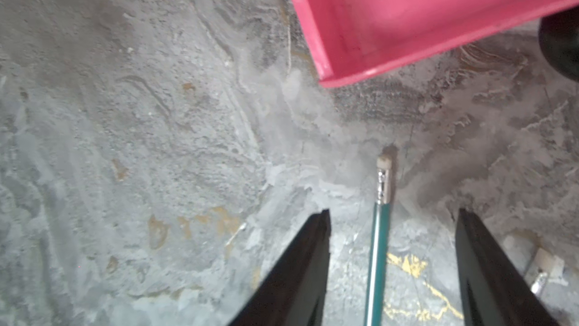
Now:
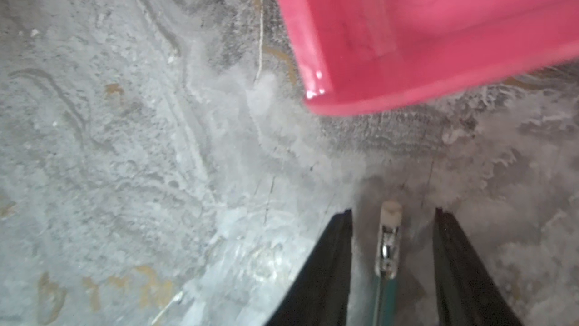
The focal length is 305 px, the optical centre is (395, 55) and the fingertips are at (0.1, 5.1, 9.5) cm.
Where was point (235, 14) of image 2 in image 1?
[269, 28]
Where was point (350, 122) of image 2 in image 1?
[354, 101]
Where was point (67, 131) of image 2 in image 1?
[159, 118]
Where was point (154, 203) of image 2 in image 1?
[222, 164]
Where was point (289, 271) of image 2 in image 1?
[317, 206]
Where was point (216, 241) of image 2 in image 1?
[266, 188]
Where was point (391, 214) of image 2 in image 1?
[383, 161]
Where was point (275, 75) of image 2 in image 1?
[301, 70]
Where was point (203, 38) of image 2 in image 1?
[248, 47]
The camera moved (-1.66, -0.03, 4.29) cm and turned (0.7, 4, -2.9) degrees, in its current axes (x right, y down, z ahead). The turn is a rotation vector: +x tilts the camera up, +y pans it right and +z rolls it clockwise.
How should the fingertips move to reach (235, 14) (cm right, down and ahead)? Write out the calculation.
Match in image 1: (269, 28)
Lens distortion: small, but non-square pixels can throw off triangulation
Depth by eye ≈ 12.6 cm
Right of the camera = (x - centre x) * depth / focal length = (235 - 395) * 12.6 / 305 = -6.6 cm
Down from the camera = (y - centre y) * depth / focal length = (14 - 55) * 12.6 / 305 = -1.7 cm
From the fingertips = (right, down, depth) - fingertips = (-6.6, -1.7, 12.6) - (0.1, 5.1, 9.5) = (-6.7, -6.8, 3.1) cm
Between the fingers? no
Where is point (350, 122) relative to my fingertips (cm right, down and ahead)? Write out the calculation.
Match in image 1: (354, 101)
Lens distortion: small
Corrected for the turn = (354, 101) rotated by (-0.7, -4, 2.9) degrees = (330, 103)
Shift in x = 330 - 350 = -20 px
Pixels from centre = 330 - 395 = -65 px
Depth = (focal length * move right - pixels from centre * move ahead) / shift = (305 * (-1.66) - (-65) * 4.29) / (-20) = (-506.3 - (-278.85)) / (-20) = -227.45 / (-20) = 11.4 cm
Right of the camera ≈ -1.7 cm
Down from the camera ≈ 2.3 cm
From the fingertips = (right, down, depth) - fingertips = (-1.7, 2.3, 11.4) - (0.1, 5.1, 9.5) = (-1.8, -2.8, 1.9) cm
Between the fingers? no
